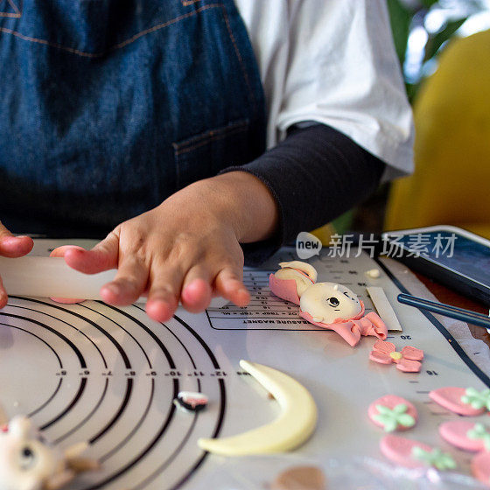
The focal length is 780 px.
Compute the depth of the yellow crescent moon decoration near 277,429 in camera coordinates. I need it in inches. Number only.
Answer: 16.0
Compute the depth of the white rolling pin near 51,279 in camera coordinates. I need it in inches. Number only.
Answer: 20.9
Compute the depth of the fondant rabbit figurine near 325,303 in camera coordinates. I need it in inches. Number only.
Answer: 20.3
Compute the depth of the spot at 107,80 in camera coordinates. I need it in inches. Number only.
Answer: 26.0
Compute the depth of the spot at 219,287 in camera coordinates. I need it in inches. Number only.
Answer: 18.9
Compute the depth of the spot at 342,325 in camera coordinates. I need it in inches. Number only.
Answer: 19.6
